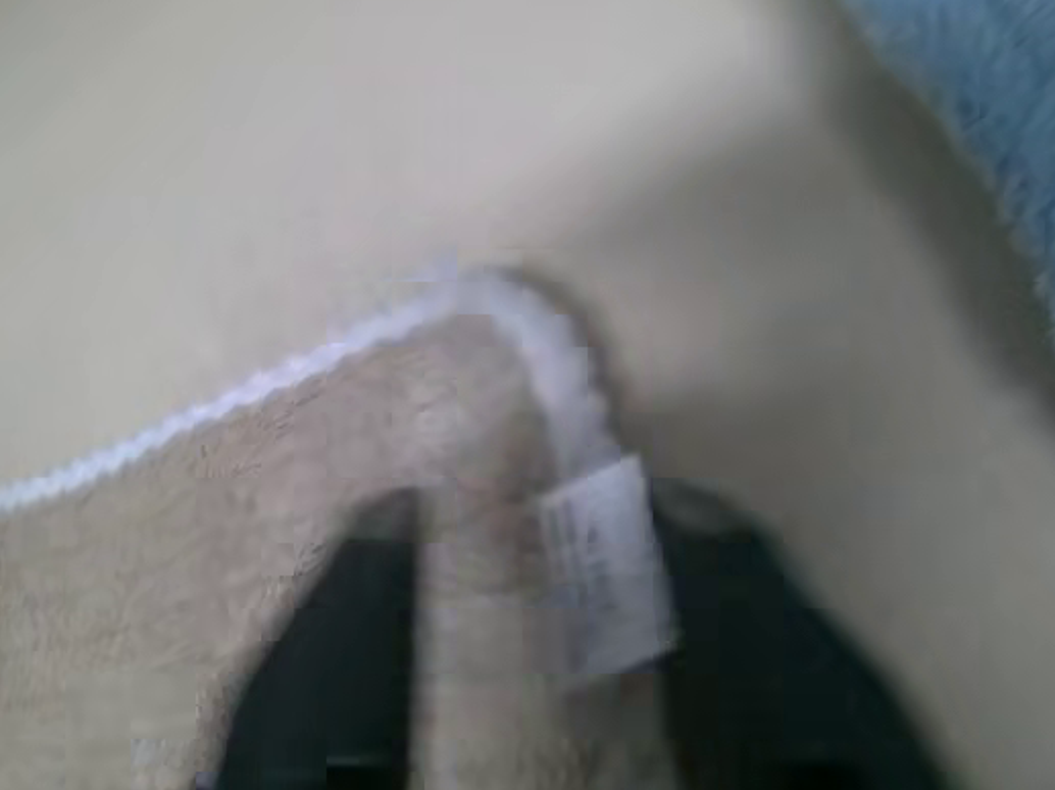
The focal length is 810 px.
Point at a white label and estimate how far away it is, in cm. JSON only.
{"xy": [603, 568], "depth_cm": 10.0}
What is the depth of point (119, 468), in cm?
19.1
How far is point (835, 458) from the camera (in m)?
0.106
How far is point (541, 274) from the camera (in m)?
0.142
